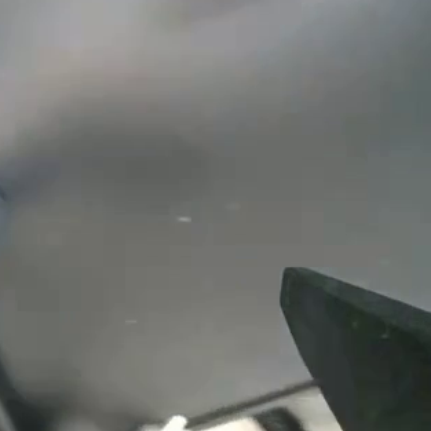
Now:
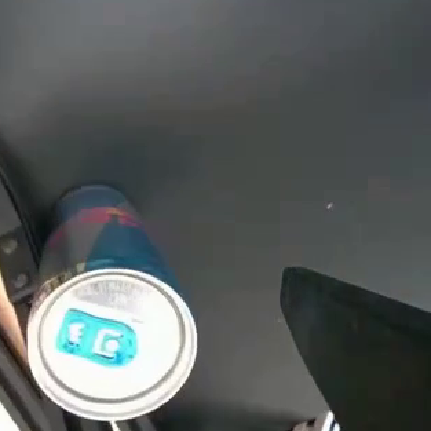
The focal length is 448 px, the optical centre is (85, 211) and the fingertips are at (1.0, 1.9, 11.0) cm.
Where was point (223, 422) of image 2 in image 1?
[78, 410]
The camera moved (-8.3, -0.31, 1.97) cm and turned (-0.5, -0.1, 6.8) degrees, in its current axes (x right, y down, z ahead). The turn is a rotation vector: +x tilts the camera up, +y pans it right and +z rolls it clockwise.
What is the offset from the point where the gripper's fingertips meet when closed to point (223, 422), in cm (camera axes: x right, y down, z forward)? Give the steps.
Same point in image 1: (78, 410)
Lens distortion: small
Without the rotation = (78, 410) rotated by (0.5, 0.1, -6.8) degrees = (102, 405)
Disparity in x = 102 − 223 = -121 px
Pixels from centre = 102 − 85 = 17 px
Depth = (focal length × move right − pixels from centre × move ahead) / disparity = (448 × (-8.3) − 17 × 1.97) / (-121) = (-3718.4 − 33.49) / (-121) = -3751.89 / (-121) = 31.0 cm
Right of the camera ≈ 9.7 cm
Down from the camera ≈ 14.7 cm
From the fingertips = (right, down, depth) − fingertips = (9.7, 14.7, 31.0) − (1.0, 1.9, 11.0) = (8.7, 12.8, 20.0) cm
Is that point where the fingertips would close? no
